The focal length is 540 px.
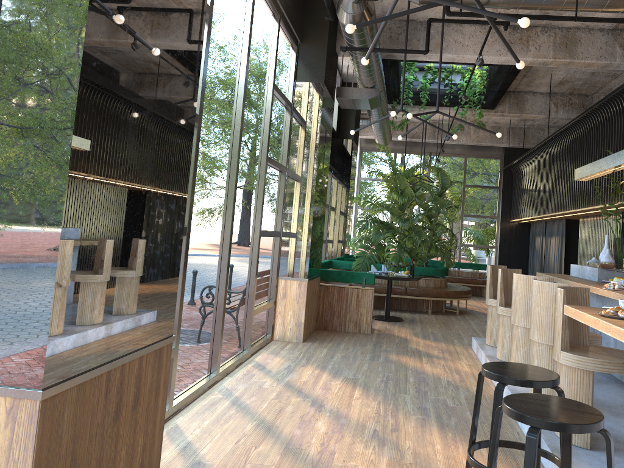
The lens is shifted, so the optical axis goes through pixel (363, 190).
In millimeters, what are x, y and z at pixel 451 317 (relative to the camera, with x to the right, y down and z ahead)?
(1598, 2311, 9841)

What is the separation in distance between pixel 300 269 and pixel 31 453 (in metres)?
4.98

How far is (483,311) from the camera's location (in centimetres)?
1108

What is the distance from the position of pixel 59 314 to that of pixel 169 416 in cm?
225

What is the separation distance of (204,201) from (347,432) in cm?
205

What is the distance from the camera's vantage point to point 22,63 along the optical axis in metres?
1.91

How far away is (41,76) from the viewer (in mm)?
1903

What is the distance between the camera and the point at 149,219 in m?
2.48

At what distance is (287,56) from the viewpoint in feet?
22.0

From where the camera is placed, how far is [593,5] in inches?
188

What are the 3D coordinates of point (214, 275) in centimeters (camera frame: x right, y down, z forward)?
(-128, 73, 466)

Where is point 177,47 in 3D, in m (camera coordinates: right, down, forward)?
(-0.91, -0.70, 2.64)

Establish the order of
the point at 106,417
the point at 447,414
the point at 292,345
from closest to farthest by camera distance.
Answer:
the point at 106,417
the point at 447,414
the point at 292,345

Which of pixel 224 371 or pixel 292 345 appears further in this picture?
pixel 292 345

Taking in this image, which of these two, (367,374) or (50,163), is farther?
(367,374)

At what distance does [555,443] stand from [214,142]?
3315mm

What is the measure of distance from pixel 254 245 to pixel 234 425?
229 centimetres

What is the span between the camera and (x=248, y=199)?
5489mm

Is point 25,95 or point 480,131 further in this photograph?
point 480,131

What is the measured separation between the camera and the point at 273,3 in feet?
18.7

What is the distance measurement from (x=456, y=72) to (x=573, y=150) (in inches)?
103

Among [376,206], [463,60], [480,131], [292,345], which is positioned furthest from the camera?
[480,131]

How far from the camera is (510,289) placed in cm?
616
